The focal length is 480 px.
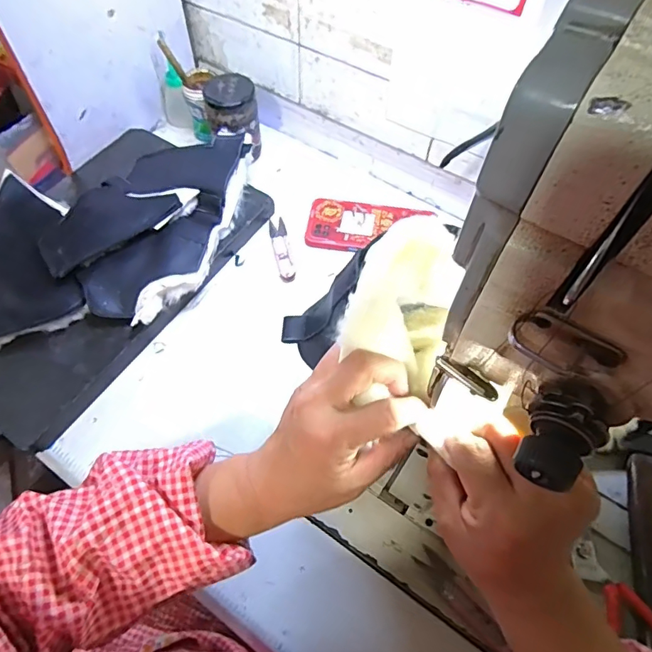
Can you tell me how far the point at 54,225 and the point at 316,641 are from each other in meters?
0.517

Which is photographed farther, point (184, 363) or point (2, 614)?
point (184, 363)

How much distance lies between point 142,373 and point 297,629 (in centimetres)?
29.9

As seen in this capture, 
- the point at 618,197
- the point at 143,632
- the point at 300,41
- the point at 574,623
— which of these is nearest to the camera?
the point at 618,197

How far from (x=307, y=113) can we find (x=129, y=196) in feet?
0.884

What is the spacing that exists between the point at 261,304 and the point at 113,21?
386 millimetres

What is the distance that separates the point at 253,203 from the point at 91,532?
17.43 inches

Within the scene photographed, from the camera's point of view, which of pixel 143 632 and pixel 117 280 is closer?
pixel 143 632

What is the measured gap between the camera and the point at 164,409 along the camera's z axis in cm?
50.1

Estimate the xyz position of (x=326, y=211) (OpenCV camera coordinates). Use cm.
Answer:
(-0.1, -14.6, 61.9)

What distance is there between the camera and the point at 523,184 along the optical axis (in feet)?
0.401

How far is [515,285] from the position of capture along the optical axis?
5.92 inches

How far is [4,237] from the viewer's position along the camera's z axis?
55.8 cm

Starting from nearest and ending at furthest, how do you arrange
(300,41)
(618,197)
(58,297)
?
(618,197) → (58,297) → (300,41)

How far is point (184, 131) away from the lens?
0.709m

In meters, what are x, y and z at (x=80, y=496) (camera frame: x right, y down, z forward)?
(-0.152, 0.105, 0.286)

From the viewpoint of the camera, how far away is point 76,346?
50.6 centimetres

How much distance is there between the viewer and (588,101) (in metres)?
0.105

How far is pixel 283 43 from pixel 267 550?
600 millimetres

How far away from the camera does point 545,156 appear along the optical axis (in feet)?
0.375

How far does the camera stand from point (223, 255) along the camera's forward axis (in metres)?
0.583

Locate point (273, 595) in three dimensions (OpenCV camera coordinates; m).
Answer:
(-0.047, 0.239, 0.413)

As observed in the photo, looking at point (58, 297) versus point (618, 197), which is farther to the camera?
point (58, 297)
